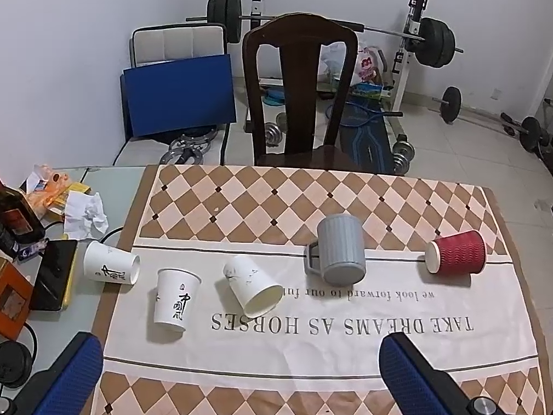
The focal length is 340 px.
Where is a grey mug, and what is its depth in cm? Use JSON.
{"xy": [338, 248], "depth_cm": 54.6}
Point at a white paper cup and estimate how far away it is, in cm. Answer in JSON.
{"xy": [176, 297], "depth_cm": 51.8}
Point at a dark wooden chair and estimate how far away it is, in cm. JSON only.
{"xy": [302, 89], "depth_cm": 113.5}
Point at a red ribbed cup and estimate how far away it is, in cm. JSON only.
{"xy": [456, 253], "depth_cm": 54.2}
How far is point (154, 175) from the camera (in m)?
0.776
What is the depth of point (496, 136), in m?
2.188
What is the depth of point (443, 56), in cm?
156.4
